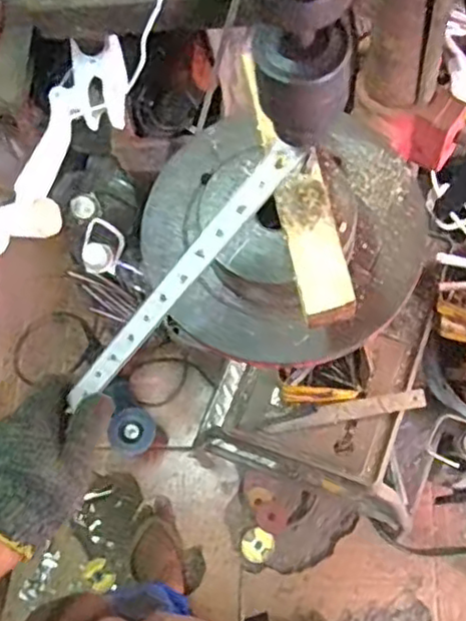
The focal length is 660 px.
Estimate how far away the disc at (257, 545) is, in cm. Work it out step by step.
Opposite edges: (257, 526), (257, 565)
Physical size ≈ 8.1 cm
Size in pixels = 565 - 526 = 39 px
Distance = focal length * physical size / size in pixels = 660 * 8.1 / 39 = 137.1 cm
